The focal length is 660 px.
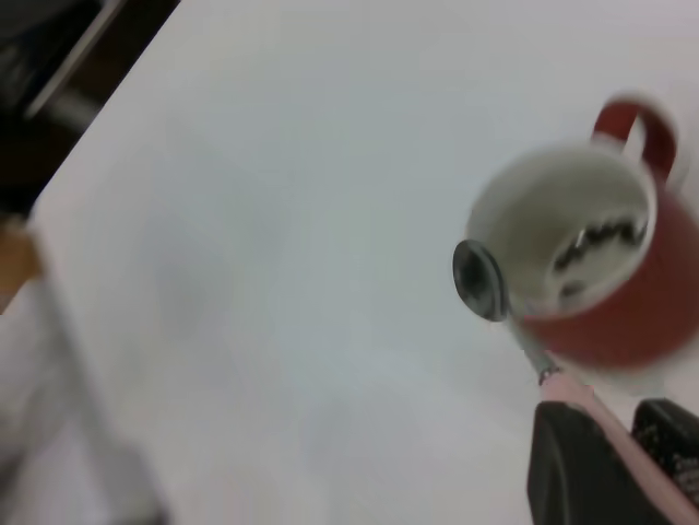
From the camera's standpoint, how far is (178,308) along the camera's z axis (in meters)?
0.56

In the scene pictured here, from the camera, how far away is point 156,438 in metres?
0.52

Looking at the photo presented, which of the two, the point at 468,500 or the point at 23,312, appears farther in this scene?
the point at 23,312

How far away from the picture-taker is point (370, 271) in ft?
1.43

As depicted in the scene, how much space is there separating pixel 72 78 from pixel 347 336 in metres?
0.96

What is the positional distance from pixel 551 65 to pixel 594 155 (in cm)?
16.3

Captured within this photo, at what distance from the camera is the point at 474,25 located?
45.7 cm

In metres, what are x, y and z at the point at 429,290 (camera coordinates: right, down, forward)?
(0.052, 0.013, 0.400)

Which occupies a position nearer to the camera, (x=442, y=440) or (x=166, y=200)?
(x=442, y=440)

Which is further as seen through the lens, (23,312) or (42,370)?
(23,312)

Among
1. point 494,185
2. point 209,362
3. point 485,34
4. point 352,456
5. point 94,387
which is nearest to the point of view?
point 494,185

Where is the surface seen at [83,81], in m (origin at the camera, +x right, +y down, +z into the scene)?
(-0.461, -0.331, 1.189)

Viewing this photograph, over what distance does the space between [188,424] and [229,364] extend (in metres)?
0.06

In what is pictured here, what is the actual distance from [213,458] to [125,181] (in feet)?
1.14

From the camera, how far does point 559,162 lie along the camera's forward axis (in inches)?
10.87

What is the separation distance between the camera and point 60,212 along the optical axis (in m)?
0.77

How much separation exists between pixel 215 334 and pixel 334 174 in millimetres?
153

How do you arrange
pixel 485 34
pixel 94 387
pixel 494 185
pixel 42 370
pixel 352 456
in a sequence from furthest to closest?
pixel 42 370 → pixel 94 387 → pixel 485 34 → pixel 352 456 → pixel 494 185

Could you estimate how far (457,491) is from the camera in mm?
345

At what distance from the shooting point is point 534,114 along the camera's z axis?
1.305 feet

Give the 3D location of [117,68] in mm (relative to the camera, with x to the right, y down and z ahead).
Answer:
(-405, -358, 1201)

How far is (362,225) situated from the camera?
455mm

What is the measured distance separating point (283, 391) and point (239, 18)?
40.3 centimetres
